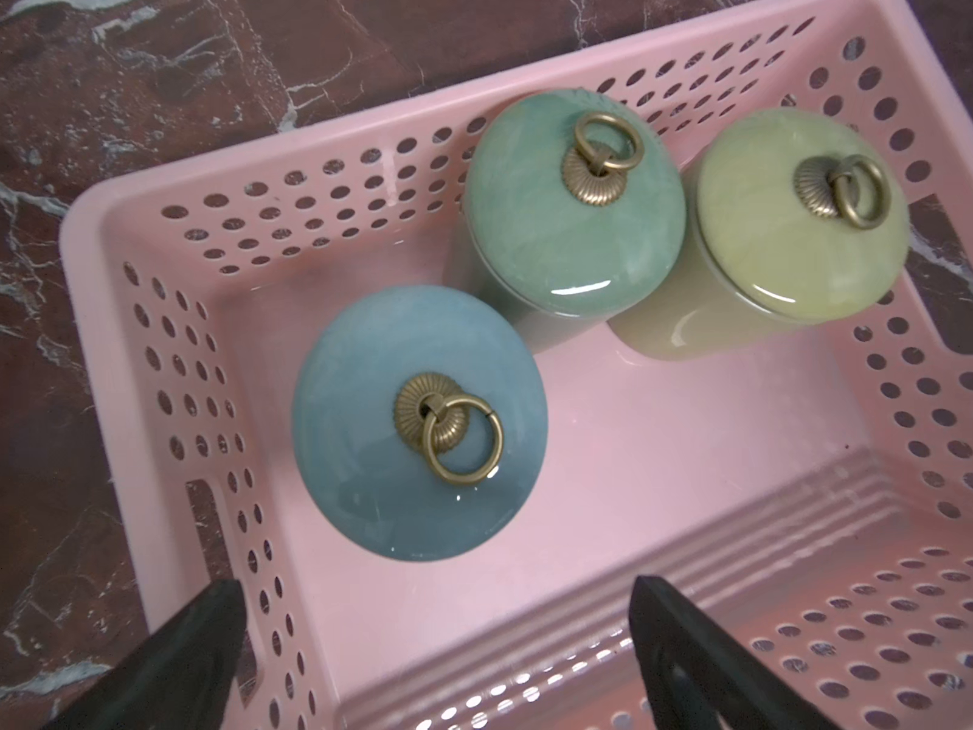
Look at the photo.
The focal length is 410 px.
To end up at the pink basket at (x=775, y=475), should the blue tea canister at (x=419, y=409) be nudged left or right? Right.
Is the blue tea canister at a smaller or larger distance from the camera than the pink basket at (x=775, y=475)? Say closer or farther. Closer.
